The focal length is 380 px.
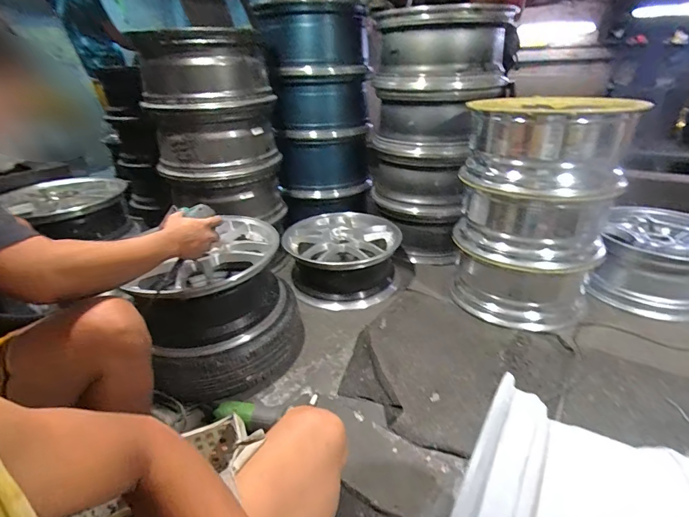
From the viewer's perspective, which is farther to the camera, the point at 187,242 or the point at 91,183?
the point at 91,183

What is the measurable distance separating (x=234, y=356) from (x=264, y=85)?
3.256 ft

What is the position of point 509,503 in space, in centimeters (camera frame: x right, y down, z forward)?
(15.8, 23.6, 36.1)

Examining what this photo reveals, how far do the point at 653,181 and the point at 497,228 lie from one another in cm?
152.8

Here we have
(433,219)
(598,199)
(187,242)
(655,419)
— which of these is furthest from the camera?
(433,219)

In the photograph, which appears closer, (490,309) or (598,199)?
(598,199)

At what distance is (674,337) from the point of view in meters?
1.134

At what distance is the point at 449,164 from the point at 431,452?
1.025 meters

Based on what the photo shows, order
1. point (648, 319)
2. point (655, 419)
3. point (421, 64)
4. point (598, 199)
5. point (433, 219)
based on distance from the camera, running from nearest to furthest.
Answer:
point (655, 419) → point (598, 199) → point (648, 319) → point (421, 64) → point (433, 219)

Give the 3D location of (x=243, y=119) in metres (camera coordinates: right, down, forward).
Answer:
(-0.353, -0.487, 1.315)

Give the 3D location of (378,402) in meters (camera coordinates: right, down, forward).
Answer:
(0.088, 0.378, 0.982)

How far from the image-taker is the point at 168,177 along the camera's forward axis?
1384 millimetres

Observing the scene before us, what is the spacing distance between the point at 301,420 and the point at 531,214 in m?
0.938

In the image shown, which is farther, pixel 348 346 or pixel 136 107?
pixel 136 107

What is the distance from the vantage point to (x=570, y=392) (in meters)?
0.987

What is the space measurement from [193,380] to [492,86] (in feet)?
4.569

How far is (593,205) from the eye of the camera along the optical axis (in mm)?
1051

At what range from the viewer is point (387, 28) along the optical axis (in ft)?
4.562

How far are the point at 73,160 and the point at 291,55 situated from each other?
151.5cm

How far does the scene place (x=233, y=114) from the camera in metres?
1.294

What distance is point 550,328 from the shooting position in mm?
1183

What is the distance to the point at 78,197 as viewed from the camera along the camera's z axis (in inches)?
54.93

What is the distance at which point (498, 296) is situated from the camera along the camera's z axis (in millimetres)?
1266
